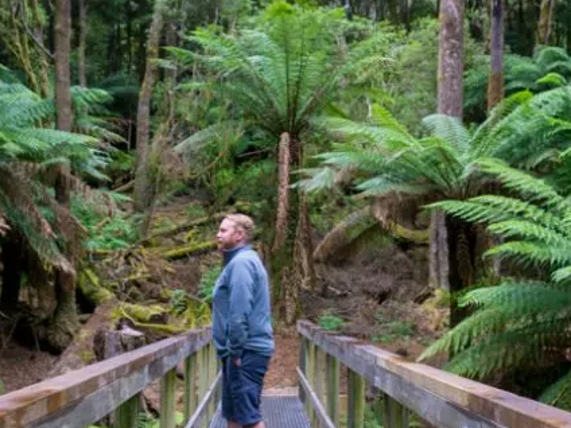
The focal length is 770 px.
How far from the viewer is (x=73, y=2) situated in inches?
812

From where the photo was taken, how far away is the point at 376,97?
9.98m

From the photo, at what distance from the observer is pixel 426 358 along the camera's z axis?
5.61 m

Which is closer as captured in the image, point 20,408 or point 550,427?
point 550,427

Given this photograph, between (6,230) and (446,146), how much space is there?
4014 mm

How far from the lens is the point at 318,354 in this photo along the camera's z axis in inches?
220

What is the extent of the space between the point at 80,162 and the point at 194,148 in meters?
1.94

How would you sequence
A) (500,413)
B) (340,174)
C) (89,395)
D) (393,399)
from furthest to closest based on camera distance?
1. (340,174)
2. (393,399)
3. (89,395)
4. (500,413)

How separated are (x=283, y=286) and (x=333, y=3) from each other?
1622 cm

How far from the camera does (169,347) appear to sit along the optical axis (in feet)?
12.3

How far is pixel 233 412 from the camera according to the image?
3.93m

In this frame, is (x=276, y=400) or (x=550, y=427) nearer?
(x=550, y=427)

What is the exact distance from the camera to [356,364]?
343 cm

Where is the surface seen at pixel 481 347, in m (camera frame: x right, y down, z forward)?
(1.33, 0.91, 5.15)

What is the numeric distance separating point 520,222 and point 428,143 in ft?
5.77

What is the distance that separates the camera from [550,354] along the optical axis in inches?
213

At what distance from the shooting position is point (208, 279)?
414 inches

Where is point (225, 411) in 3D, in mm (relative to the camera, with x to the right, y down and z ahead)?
(-316, 1045, 4020)

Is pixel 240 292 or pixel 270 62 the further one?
pixel 270 62

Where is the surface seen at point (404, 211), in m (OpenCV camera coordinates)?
(1.09, -0.01, 7.02)

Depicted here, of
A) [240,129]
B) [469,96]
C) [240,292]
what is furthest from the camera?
[469,96]

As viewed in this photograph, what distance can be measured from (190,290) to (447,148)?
18.1 feet

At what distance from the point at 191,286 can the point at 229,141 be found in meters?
2.24
